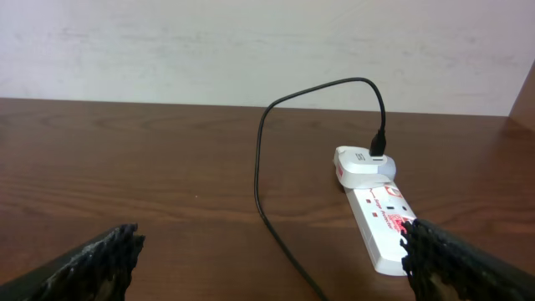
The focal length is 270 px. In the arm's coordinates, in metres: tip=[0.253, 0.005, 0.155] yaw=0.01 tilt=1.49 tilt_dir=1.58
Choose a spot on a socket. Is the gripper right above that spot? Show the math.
Socket: at (379, 221)
Going straight down, the gripper lands: below the picture
Error right in the picture ≈ 0.128 m
Error up in the picture ≈ 0.156 m
Picture right, in the arm's axes = (cos(yaw), sin(yaw)) = (cos(0.01), sin(0.01)) = (1.000, 0.010)
Picture up, in the arm's axes = (-sin(yaw), cos(yaw)) = (-0.010, 1.000)
Move = error right × picture right + error up × picture up = 0.128 × (1.000, 0.010) + 0.156 × (-0.010, 1.000) = (0.126, 0.157) m
Target = tip + move = (0.253, 0.005) + (0.126, 0.157) = (0.379, 0.162) m
Distance to move = √(0.126² + 0.157²) = 0.201 m
Lined up (within 0.02 m)? 0.201 ≥ 0.02, so no
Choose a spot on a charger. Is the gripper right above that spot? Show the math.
Charger: at (363, 170)
Going straight down, the gripper lands: below the picture
Error right in the picture ≈ 0.121 m
Error up in the picture ≈ 0.214 m
Picture right, in the arm's axes = (cos(yaw), sin(yaw)) = (cos(0.01), sin(0.01)) = (1.000, 0.010)
Picture up, in the arm's axes = (-sin(yaw), cos(yaw)) = (-0.010, 1.000)
Move = error right × picture right + error up × picture up = 0.121 × (1.000, 0.010) + 0.214 × (-0.010, 1.000) = (0.119, 0.215) m
Target = tip + move = (0.253, 0.005) + (0.119, 0.215) = (0.372, 0.220) m
Distance to move = √(0.119² + 0.215²) = 0.246 m
Lined up (within 0.02 m)? 0.246 ≥ 0.02, so no
